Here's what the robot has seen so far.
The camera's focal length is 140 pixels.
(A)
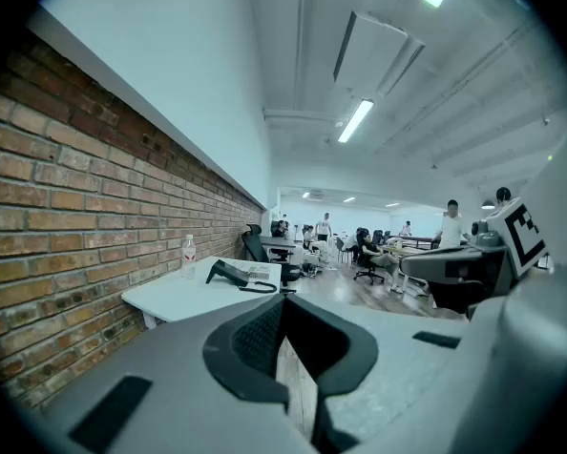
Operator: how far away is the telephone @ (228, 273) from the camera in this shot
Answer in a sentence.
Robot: That's 65 cm.
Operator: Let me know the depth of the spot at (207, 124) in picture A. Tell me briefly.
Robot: Close to 65 cm.
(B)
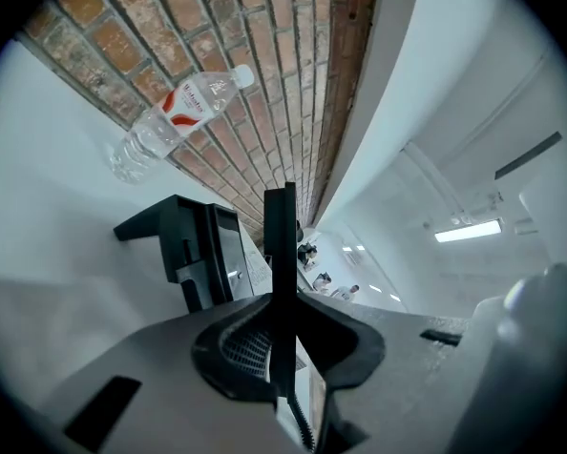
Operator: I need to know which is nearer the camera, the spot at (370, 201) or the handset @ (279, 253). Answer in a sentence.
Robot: The closer one is the handset @ (279, 253).
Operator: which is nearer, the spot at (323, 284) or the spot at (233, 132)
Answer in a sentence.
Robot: I'd say the spot at (233, 132).
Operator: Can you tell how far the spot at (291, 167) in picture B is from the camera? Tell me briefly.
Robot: Depth: 71 cm.
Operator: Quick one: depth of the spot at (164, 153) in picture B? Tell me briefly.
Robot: Maybe 16 cm.
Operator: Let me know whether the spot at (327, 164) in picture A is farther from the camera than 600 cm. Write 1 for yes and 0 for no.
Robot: 0
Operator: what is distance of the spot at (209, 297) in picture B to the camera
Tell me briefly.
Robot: 12 cm or so.
